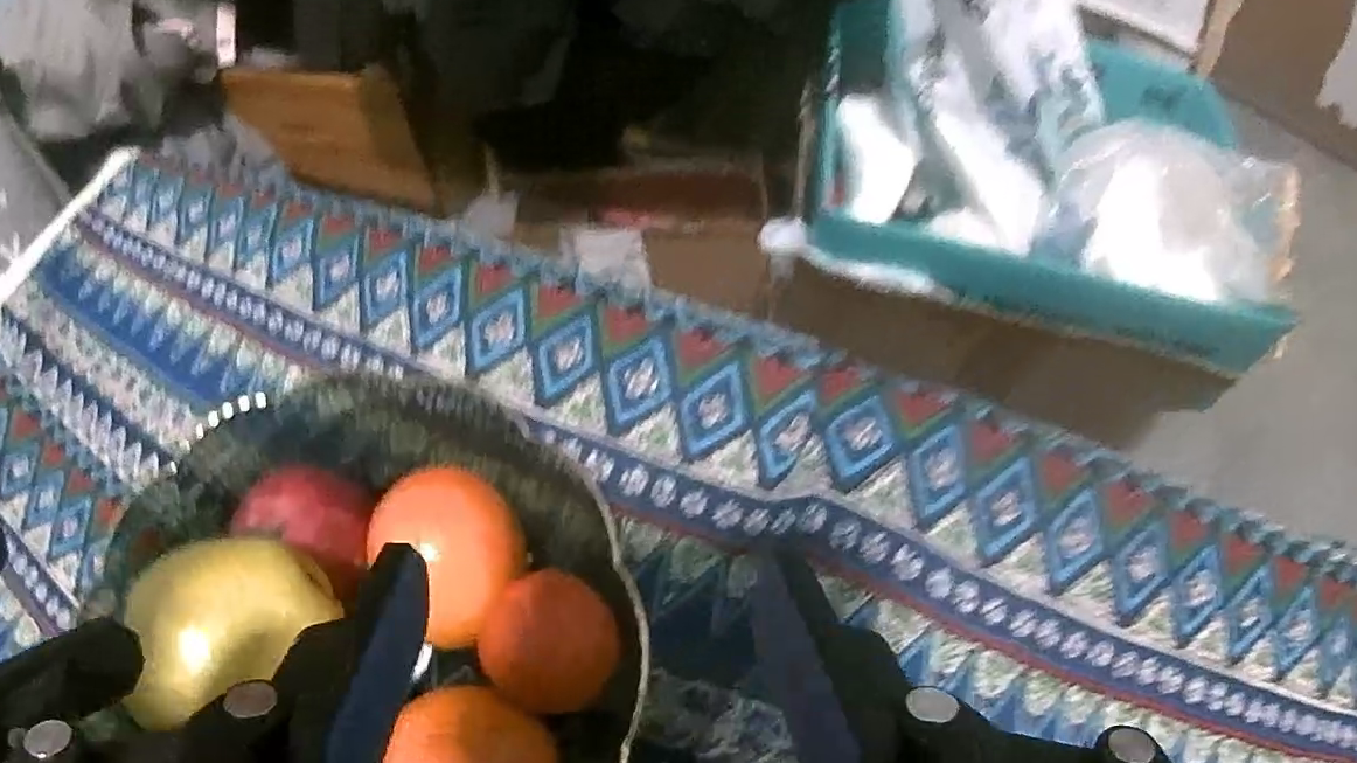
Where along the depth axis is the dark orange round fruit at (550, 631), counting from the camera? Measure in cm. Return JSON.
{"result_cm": 21.9}
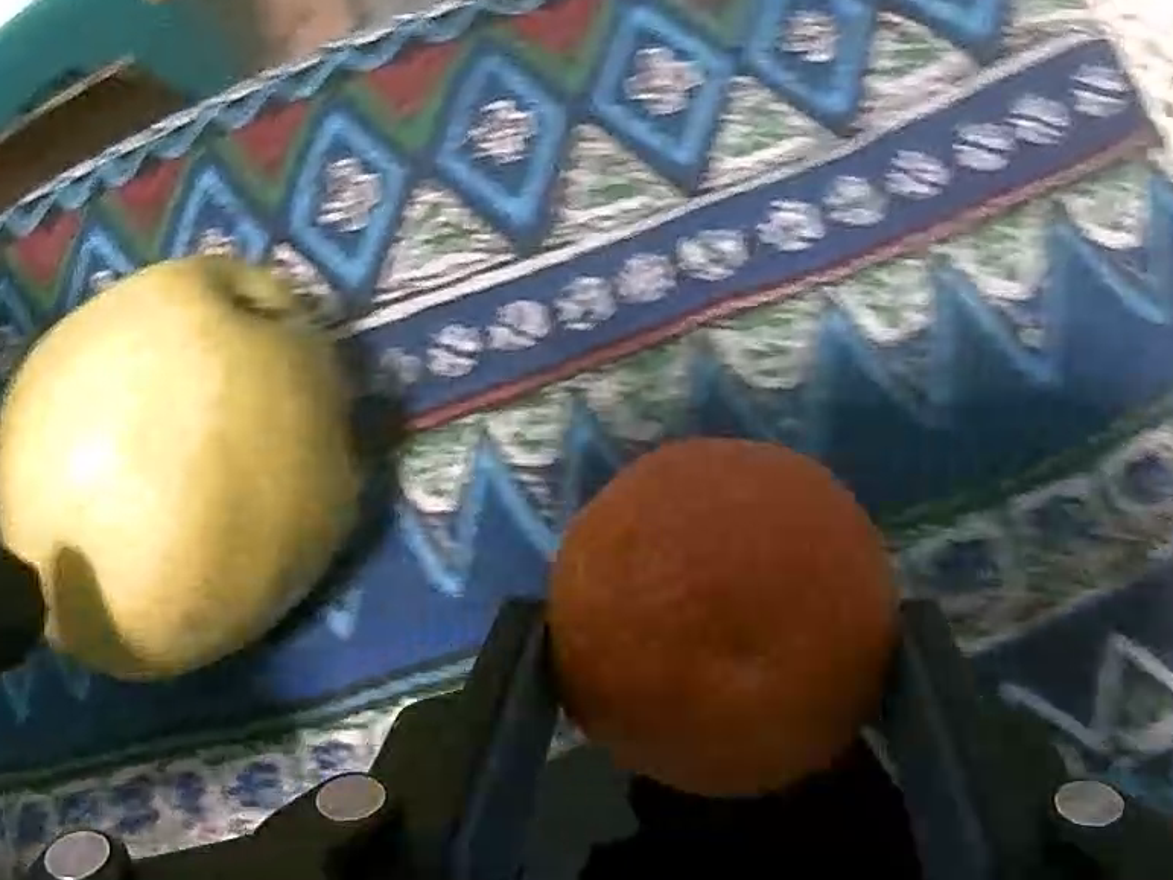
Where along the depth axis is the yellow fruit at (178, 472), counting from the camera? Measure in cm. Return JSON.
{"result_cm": 13.1}
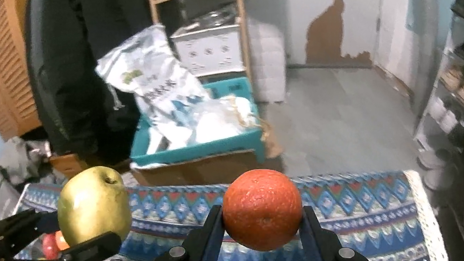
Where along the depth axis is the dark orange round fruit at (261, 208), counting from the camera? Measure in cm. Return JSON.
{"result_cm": 10.0}
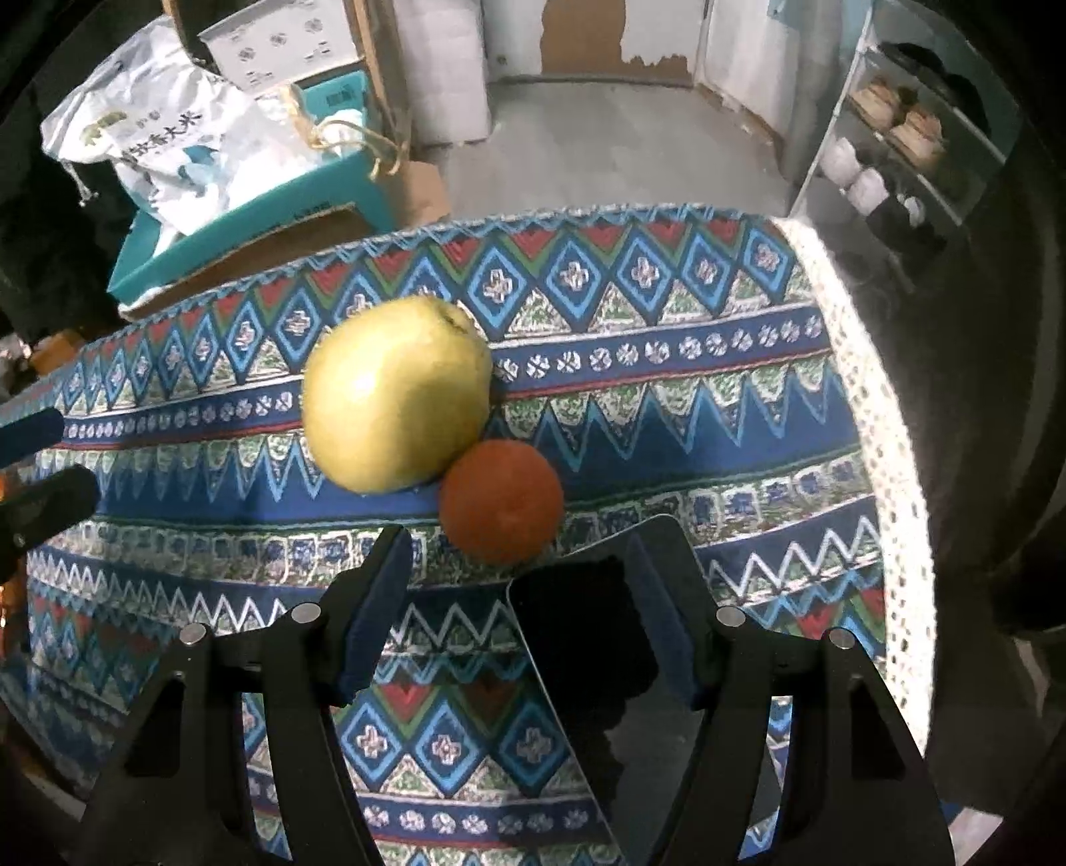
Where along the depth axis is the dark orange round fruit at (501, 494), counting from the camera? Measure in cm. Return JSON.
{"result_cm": 13.3}
